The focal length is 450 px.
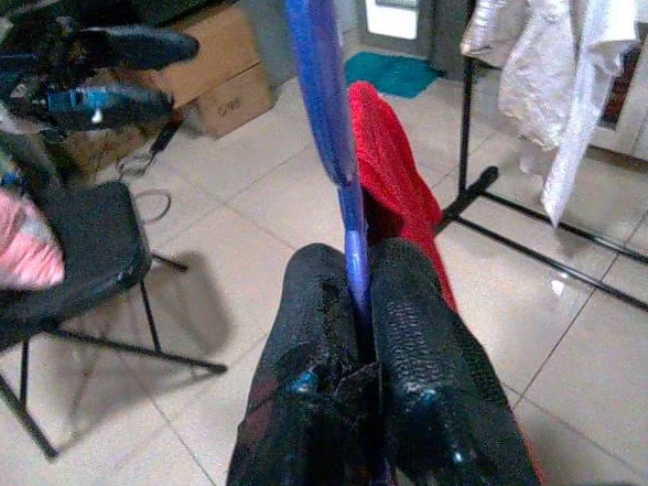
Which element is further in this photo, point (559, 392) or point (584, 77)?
point (559, 392)

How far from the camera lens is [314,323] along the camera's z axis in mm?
66

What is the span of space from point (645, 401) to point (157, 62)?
1.013 metres

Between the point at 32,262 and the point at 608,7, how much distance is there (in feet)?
3.461

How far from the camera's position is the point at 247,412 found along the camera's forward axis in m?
0.061

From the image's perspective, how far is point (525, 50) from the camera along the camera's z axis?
76.0cm

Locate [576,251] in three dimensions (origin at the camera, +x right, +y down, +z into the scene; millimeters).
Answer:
(652, 22, 1129)

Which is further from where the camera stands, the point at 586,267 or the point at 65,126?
the point at 586,267

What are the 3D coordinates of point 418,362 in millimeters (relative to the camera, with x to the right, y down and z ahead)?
(13, 16, 61)

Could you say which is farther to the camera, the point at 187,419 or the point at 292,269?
the point at 187,419

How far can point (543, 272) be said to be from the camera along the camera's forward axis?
110.4 centimetres

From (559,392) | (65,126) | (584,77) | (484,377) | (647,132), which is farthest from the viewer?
(647,132)

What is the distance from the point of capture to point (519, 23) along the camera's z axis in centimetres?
81.6

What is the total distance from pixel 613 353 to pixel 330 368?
107.9 cm

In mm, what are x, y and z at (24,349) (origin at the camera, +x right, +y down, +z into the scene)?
(-689, 246, 1046)

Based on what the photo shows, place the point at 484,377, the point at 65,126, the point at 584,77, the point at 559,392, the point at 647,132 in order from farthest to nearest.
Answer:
the point at 647,132
the point at 559,392
the point at 584,77
the point at 65,126
the point at 484,377

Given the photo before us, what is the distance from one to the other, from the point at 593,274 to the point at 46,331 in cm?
119.5

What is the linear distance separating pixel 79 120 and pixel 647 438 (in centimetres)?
101.8

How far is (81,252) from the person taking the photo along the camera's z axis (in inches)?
35.57

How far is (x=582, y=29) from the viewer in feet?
2.241

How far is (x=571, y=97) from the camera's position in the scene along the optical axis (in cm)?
74.5

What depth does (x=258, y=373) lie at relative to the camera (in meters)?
0.065

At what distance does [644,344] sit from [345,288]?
110.2 centimetres
